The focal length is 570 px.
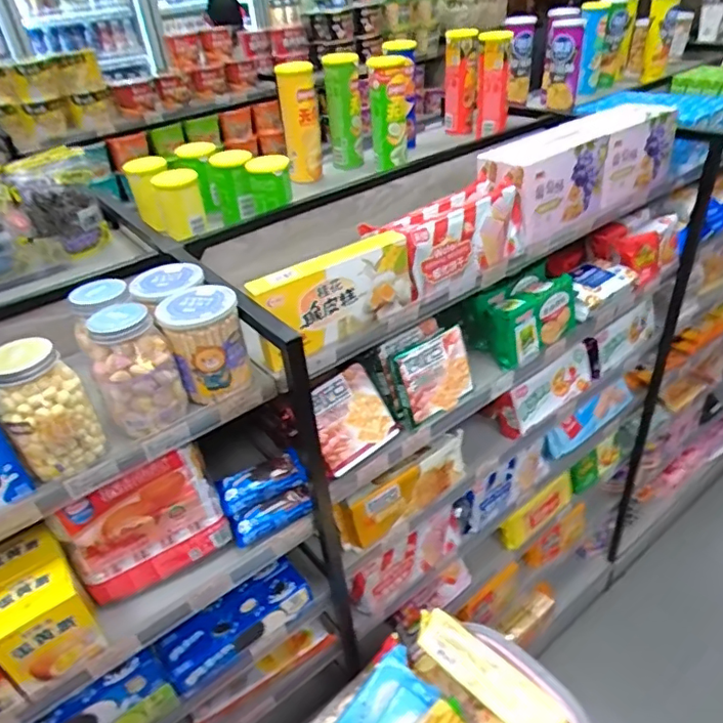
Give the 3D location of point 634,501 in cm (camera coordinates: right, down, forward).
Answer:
(83.0, 42.5, 173.2)

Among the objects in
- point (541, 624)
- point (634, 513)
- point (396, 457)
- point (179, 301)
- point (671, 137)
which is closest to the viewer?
point (179, 301)

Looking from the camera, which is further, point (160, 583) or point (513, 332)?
point (513, 332)

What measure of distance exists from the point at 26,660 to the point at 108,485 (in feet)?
0.60

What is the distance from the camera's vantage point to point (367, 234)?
786 mm

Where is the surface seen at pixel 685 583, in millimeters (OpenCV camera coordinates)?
(1132, 774, 1989)

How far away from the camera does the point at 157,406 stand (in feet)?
2.01

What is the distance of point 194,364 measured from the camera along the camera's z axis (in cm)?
63.5

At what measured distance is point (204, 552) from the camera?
709 mm

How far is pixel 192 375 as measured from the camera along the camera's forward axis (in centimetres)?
64.4

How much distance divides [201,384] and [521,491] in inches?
29.68

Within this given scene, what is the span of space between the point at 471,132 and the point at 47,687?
4.321 ft

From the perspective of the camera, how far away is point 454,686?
0.84 metres

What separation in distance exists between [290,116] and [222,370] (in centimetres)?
65.5

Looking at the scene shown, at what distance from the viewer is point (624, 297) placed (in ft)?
3.51

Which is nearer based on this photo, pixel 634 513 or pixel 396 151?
pixel 396 151

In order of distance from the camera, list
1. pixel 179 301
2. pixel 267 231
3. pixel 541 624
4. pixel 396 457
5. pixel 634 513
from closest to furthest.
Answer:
1. pixel 179 301
2. pixel 396 457
3. pixel 267 231
4. pixel 541 624
5. pixel 634 513

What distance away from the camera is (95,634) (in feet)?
2.01

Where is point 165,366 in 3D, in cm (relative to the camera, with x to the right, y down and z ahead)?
(-21.2, 0.5, 61.5)

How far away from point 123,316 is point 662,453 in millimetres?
1599

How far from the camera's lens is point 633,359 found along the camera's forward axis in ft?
4.03

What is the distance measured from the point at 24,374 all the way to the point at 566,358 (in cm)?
90.2

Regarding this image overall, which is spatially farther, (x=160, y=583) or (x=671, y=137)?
(x=671, y=137)
